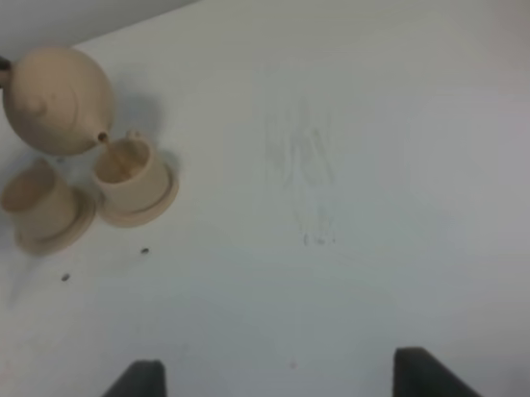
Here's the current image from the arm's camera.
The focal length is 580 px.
| the round tan ceramic teapot camera range | 45.0cm |
| grip width for the round tan ceramic teapot | 8.4cm |
